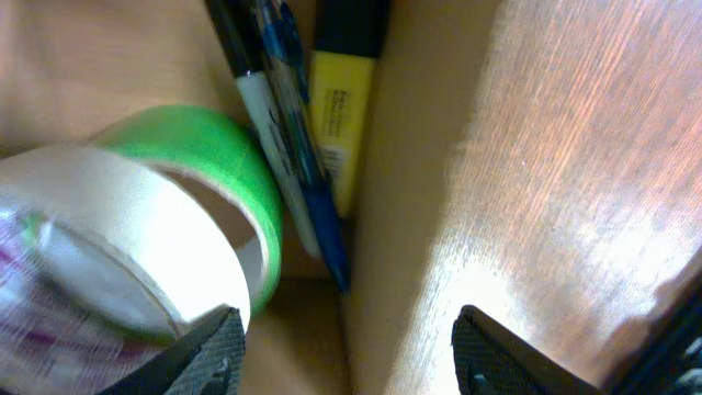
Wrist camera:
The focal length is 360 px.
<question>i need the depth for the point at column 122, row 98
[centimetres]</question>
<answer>Roughly 15.2 centimetres</answer>
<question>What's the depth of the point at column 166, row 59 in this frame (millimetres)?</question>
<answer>Roughly 146 millimetres</answer>
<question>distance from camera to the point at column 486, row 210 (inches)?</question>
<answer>Roughly 8.0 inches</answer>
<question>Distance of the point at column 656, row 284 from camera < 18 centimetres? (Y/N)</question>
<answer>N</answer>
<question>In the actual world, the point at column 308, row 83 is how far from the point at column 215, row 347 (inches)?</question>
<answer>Roughly 4.4 inches</answer>
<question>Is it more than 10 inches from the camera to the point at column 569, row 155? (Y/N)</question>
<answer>N</answer>
